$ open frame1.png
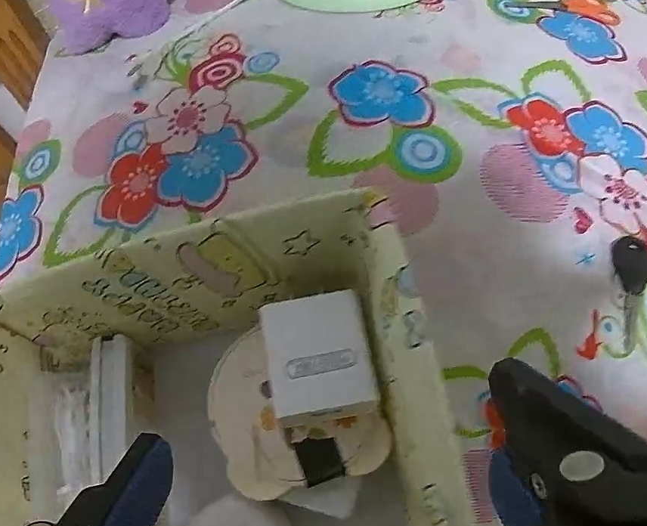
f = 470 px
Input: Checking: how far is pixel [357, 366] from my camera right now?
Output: About 16.8 cm.
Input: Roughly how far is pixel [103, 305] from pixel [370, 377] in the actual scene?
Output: About 11.8 cm.
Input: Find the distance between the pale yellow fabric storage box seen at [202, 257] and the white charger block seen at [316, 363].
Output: About 6.0 cm.
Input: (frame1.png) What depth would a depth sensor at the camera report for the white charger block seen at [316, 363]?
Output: About 17.0 cm.
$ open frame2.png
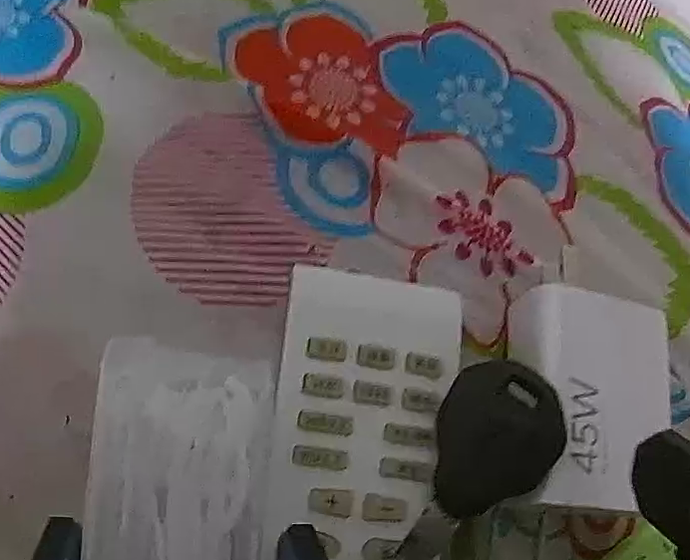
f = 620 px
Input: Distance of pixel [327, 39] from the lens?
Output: About 20.4 cm.
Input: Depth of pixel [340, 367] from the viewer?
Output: About 14.3 cm.
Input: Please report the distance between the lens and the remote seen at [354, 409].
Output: About 14.0 cm.
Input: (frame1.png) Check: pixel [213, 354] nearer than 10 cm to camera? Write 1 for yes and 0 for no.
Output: 0
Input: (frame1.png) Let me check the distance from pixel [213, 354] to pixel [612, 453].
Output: About 21.0 cm.
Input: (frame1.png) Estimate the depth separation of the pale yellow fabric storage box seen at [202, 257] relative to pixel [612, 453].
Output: About 11.7 cm.
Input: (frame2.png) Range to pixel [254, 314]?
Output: About 16.3 cm.
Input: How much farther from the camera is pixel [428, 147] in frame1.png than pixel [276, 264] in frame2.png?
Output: 13.0 cm.
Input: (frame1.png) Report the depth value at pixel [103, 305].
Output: About 18.6 cm.
